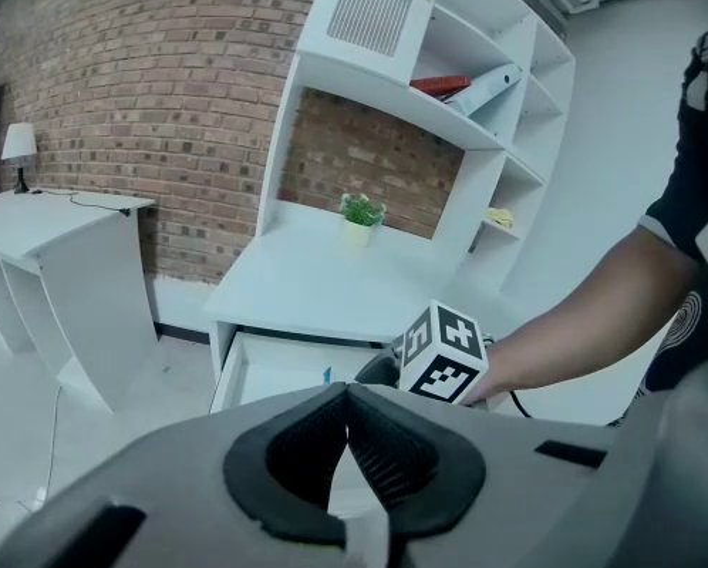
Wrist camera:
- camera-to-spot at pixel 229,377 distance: 32 centimeters
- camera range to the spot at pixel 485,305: 65 centimeters
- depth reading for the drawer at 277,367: 46 centimeters
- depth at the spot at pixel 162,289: 86 centimeters
